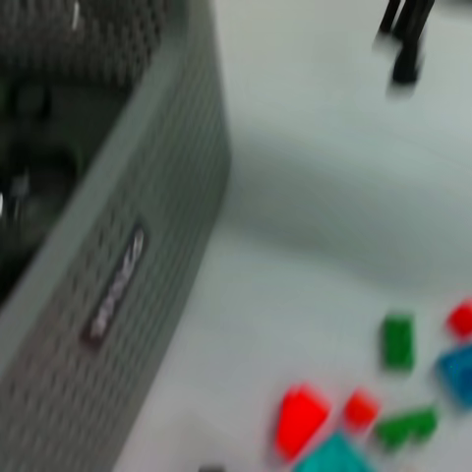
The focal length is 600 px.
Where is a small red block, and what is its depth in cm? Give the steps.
Location: (361, 410)
Edge pixels: (350, 425), (371, 396)
Span in pixels = √((371 - 350)² + (425 - 396)²) = 36 px
Real span ≈ 1.8 cm
Depth = focal length · real span / span in pixels = 600 · 1.8 / 36 = 30.0 cm
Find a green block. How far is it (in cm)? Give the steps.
Location: (398, 356)
Edge pixels: (396, 313), (399, 369)
Span in pixels = √((399 - 396)² + (369 - 313)²) = 56 px
Real span ≈ 3.1 cm
Depth = focal length · real span / span in pixels = 600 · 3.1 / 56 = 33.2 cm
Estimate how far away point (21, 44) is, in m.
0.405
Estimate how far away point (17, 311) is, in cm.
17.4
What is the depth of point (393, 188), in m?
0.389
